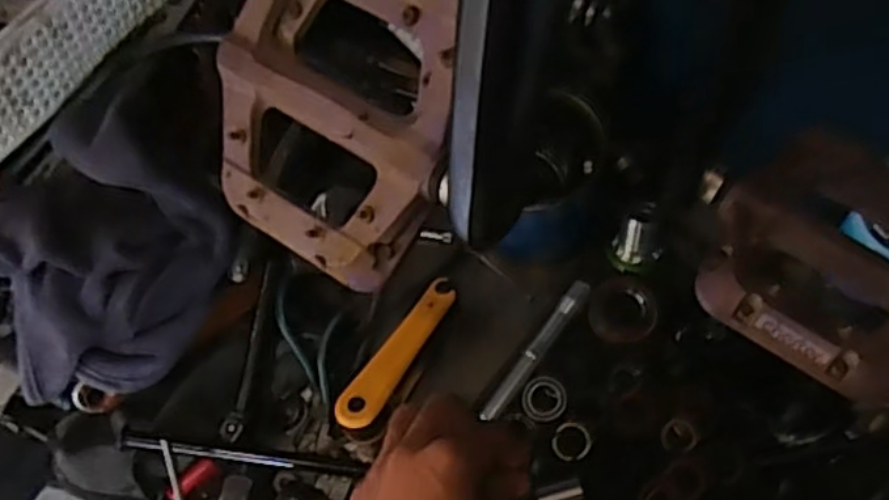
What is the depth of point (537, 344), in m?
0.57
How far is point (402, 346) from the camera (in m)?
0.55
